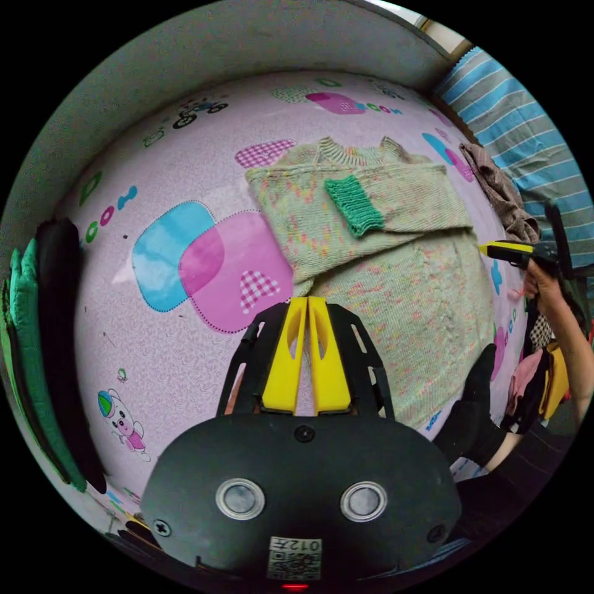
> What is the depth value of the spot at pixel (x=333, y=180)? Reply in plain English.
The depth is 16.8 cm.
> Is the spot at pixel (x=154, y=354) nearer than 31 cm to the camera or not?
Yes.
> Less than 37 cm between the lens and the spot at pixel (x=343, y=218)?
Yes.
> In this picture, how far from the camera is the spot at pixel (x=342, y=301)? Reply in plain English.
Maybe 17.9 cm.
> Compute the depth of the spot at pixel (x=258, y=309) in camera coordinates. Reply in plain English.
Looks like 17.5 cm.
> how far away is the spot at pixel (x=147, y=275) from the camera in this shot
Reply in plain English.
It's roughly 16.2 cm from the lens.
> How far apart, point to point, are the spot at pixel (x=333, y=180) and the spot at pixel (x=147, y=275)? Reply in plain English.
24.7 cm or so.
